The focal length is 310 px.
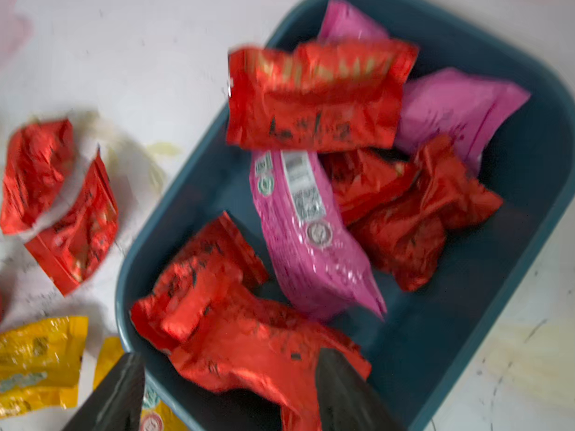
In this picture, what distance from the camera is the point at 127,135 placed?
9.33 inches

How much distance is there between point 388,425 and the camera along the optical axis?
0.253ft

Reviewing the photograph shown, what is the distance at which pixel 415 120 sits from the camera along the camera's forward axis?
19.2 centimetres

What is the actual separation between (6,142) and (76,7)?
13.1 cm

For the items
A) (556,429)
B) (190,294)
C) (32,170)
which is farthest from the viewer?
(556,429)

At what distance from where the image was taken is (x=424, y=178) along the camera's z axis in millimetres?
201

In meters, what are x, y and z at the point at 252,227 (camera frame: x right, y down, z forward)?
(-0.028, 0.007, 0.234)

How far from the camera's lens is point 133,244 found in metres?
0.17

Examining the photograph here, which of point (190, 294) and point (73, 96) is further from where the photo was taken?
point (73, 96)

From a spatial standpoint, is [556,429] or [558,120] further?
[556,429]

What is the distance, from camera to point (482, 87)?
18.9 centimetres

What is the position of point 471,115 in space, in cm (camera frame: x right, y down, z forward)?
(9.9, -5.3, 19.3)

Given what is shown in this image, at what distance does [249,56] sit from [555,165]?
6.36 inches

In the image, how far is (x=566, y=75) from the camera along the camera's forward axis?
0.25 m

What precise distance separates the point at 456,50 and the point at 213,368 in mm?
206

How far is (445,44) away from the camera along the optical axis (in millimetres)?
192

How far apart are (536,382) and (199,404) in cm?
21.0

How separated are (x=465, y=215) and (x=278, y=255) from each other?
107mm

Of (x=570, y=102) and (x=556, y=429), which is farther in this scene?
(x=556, y=429)

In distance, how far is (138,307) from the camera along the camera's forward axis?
172 mm

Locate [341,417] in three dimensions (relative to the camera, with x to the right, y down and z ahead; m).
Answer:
(0.012, 0.045, 0.082)

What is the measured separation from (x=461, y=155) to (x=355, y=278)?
0.10 m

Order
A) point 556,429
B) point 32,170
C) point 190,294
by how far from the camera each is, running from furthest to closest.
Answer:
1. point 556,429
2. point 32,170
3. point 190,294
